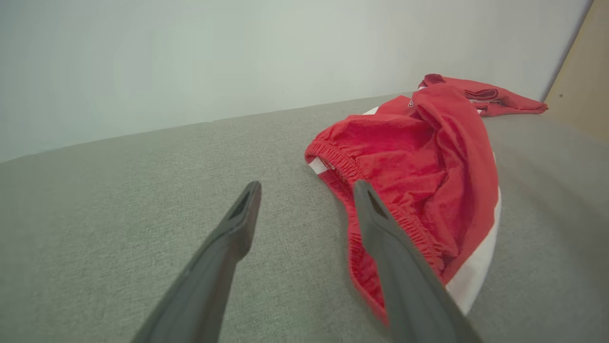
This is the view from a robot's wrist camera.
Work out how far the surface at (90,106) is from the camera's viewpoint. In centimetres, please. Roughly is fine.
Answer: 50
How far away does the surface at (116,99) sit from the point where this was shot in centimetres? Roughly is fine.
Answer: 51
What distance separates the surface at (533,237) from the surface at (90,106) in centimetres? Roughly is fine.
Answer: 79
